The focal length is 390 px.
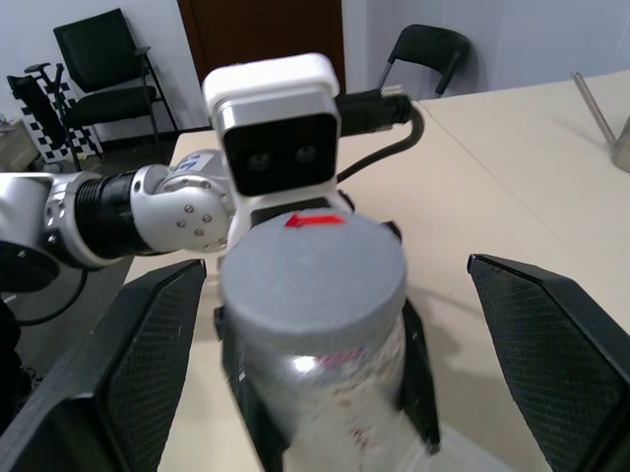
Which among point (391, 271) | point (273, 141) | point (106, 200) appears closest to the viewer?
point (391, 271)

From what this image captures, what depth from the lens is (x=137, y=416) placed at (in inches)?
2.51

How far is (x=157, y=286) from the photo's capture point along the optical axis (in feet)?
0.251

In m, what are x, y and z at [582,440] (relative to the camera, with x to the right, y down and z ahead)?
(0.045, 0.034, 0.064)

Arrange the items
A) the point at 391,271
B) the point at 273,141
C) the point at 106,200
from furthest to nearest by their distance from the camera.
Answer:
the point at 106,200 → the point at 273,141 → the point at 391,271

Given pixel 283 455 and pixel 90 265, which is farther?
pixel 90 265

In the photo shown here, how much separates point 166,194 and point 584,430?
0.220m

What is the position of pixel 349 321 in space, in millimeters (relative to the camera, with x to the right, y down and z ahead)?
(8, 17, 77)

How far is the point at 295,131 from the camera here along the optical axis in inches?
5.26

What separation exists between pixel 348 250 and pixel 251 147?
0.198 ft

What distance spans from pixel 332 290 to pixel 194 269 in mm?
32

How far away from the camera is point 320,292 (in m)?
0.084

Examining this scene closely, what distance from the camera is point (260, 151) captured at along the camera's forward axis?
0.452ft

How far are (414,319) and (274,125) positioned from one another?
0.270ft

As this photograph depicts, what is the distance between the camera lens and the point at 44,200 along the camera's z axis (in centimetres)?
25.2

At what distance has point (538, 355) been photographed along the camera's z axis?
74 millimetres

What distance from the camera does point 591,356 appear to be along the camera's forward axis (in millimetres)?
62

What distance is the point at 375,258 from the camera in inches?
3.62

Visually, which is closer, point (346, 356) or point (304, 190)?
point (346, 356)

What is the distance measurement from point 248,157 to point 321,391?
8.5 cm

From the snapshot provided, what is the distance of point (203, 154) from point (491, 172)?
370 millimetres

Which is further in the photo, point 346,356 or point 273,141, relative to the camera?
point 273,141

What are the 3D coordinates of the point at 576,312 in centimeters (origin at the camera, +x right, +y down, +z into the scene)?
(4.7, 1.4, 6.7)
